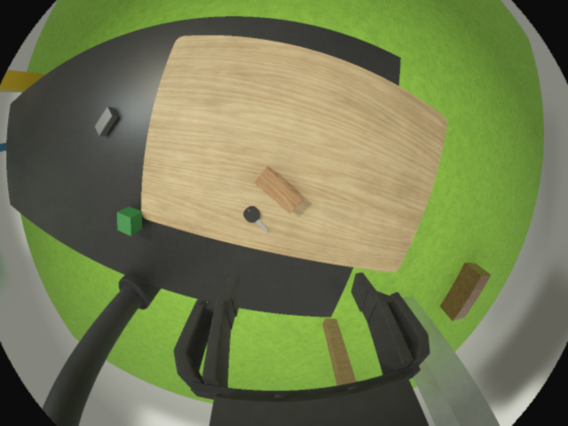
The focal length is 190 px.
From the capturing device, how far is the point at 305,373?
1.79 m

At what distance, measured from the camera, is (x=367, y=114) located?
242mm

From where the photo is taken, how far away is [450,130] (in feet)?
3.25

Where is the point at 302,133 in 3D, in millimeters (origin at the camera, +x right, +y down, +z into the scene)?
(25, -109, 251)

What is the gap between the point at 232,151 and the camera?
255 millimetres

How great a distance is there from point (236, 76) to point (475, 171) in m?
1.97

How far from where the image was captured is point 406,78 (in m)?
0.89

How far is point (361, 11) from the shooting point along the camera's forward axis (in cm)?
72.3

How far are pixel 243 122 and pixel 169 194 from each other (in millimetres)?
160

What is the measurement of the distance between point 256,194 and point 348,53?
0.26 meters

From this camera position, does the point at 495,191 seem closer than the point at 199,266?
No

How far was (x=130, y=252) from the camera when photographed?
0.30m

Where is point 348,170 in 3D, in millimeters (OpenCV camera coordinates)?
(94, -62, 268)

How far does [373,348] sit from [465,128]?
2410 mm

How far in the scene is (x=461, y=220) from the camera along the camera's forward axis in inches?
48.30

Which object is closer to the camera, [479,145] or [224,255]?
[224,255]

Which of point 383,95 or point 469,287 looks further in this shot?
point 469,287
